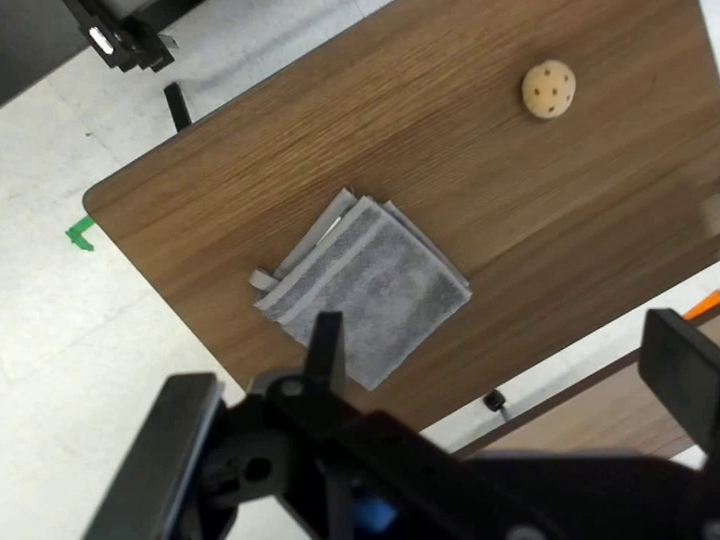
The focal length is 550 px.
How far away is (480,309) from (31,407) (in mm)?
1233

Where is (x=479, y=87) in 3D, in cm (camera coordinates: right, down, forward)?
(11.8, -18.0, 53.5)

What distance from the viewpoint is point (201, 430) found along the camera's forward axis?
0.333ft

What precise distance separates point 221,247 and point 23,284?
0.91 m

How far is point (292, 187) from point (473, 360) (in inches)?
11.56

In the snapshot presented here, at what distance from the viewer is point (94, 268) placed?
4.161 ft

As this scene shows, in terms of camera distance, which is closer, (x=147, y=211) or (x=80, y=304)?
(x=147, y=211)

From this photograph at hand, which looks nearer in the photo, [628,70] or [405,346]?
[628,70]

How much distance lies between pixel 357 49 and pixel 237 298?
283 millimetres

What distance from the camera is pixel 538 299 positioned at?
62.8cm

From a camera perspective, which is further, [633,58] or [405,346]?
[405,346]

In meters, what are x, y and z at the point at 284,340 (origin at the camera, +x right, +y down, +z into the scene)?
(-0.084, 0.079, 0.628)

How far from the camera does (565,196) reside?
23.02 inches

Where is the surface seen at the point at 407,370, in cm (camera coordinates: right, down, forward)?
(5.7, 12.0, 65.1)

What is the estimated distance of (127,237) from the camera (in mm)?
567

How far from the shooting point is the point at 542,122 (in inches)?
21.74

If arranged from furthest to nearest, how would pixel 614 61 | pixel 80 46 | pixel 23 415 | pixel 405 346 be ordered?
1. pixel 23 415
2. pixel 405 346
3. pixel 614 61
4. pixel 80 46

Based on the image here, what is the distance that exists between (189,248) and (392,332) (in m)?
0.24

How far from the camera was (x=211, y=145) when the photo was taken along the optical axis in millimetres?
540

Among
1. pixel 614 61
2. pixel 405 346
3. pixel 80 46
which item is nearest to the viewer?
pixel 80 46

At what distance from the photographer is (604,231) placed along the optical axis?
601 millimetres

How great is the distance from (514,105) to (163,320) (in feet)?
3.39

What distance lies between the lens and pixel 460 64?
0.53 metres
